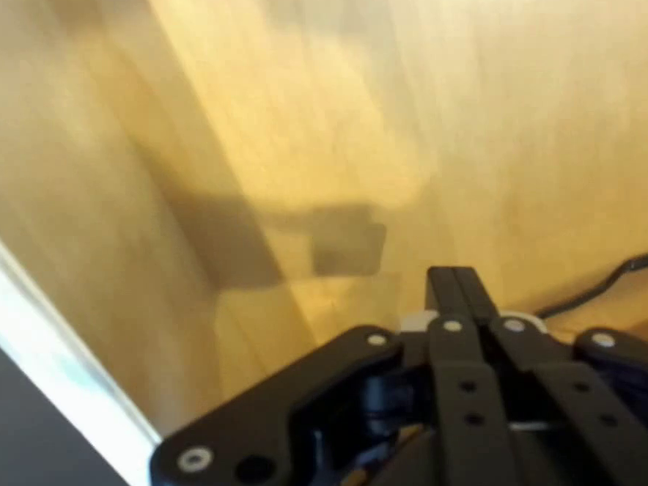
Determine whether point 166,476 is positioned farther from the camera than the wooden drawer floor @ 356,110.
No
